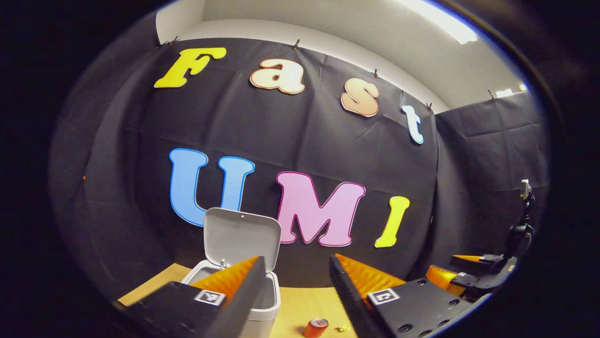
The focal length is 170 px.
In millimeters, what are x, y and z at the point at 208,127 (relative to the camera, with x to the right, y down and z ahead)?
(-335, -178, 534)

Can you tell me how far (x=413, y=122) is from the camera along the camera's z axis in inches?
29.91

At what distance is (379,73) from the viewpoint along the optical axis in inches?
32.74

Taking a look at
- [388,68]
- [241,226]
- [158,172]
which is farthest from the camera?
[388,68]

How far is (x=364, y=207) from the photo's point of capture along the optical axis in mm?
639

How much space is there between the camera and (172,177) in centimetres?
49.0

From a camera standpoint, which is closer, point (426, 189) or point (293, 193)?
point (293, 193)

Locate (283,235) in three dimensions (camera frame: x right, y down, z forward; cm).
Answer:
(-6.2, 27.9, 57.3)

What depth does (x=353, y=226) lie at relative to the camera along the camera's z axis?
62.7cm

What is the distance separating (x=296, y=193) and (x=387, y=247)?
57.6cm

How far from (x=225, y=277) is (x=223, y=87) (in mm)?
712

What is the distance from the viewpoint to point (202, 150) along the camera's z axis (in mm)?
525

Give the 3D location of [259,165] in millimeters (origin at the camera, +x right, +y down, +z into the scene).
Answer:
(-143, -13, 573)

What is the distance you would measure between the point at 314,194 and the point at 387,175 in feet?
1.167

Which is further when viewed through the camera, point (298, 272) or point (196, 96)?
point (298, 272)

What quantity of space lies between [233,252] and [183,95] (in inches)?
27.01

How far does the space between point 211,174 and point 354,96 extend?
72.2 cm

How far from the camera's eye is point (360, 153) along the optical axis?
656 millimetres

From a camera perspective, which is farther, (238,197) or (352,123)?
(352,123)

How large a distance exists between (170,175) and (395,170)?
3.105 feet

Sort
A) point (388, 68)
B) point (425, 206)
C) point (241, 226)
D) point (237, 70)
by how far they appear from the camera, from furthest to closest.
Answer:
point (388, 68), point (425, 206), point (237, 70), point (241, 226)

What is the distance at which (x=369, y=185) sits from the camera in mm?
651

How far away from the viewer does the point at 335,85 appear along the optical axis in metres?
0.680
